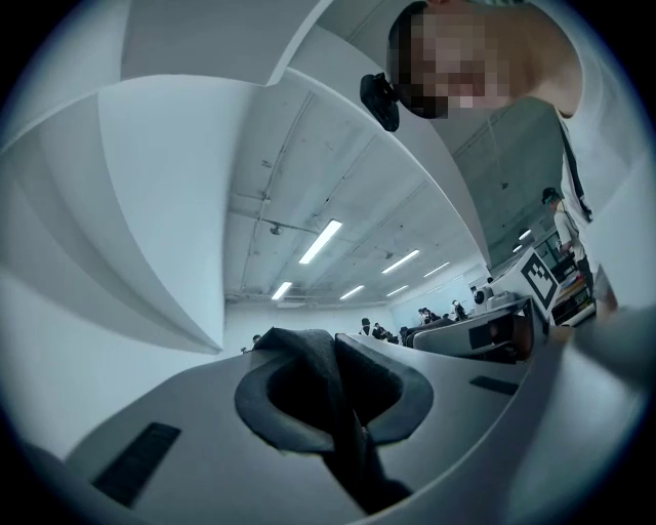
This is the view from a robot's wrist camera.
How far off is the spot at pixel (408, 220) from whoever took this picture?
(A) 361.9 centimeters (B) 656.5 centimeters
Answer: (A) 361.9 centimeters
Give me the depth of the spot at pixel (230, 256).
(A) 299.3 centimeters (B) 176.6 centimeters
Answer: (A) 299.3 centimeters
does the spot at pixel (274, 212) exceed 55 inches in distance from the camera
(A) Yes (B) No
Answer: (A) Yes
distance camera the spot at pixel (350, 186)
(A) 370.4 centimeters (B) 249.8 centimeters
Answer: (B) 249.8 centimeters
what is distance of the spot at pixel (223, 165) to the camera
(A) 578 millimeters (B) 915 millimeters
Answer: (B) 915 millimeters
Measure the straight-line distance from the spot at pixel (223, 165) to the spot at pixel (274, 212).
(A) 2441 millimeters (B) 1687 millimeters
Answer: (B) 1687 millimeters
